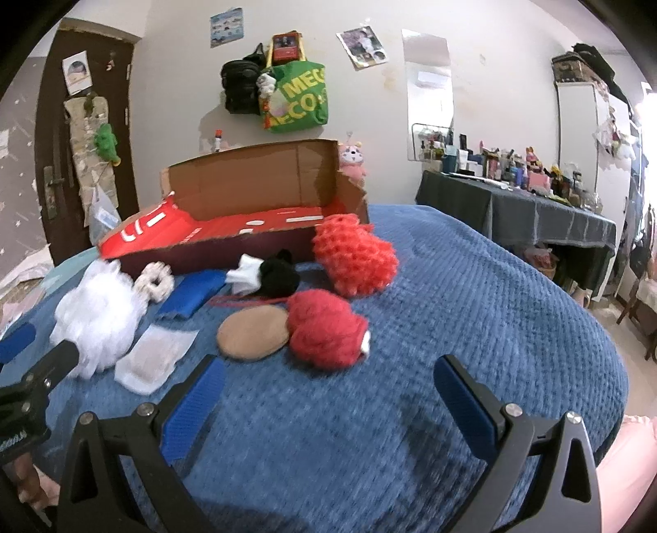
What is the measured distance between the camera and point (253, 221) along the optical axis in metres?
0.427

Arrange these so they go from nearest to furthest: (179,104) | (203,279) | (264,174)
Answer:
1. (203,279)
2. (264,174)
3. (179,104)

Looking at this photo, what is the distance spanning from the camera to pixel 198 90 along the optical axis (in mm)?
976

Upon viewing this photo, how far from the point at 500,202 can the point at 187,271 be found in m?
0.928

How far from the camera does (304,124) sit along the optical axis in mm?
1055

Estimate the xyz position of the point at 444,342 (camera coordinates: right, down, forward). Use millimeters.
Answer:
(77, 38, 152)

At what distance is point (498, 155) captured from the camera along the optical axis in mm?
1060

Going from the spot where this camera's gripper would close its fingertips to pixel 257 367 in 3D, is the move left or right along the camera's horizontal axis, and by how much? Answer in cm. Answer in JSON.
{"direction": "left", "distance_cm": 4.5}

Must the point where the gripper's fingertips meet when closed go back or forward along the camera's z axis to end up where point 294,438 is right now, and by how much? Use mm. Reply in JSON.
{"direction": "back", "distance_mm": 28}

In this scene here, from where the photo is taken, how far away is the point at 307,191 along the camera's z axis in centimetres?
47.2

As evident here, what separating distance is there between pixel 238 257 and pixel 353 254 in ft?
0.429

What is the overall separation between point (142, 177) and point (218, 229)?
1448 millimetres

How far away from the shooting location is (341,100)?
42.51 inches

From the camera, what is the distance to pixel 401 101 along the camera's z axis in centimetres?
107.5

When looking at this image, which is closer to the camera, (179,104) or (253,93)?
(253,93)

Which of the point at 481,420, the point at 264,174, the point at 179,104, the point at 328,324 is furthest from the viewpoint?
the point at 179,104

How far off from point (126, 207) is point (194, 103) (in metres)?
0.772

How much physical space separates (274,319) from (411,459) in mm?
122

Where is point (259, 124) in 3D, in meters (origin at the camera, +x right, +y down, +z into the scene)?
(-0.379, -0.872, 1.129)

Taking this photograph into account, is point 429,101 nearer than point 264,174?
No

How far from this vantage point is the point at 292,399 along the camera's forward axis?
12.3 cm

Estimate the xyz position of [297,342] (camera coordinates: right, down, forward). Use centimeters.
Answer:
(-1.8, 3.3, 13.8)

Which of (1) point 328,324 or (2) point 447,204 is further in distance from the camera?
(2) point 447,204

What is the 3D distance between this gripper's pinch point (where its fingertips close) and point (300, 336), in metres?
0.021

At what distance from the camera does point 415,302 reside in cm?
19.5

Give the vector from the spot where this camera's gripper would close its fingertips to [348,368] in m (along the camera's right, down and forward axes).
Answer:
(0.010, 0.012, 0.012)

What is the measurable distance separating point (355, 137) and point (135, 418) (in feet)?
4.686
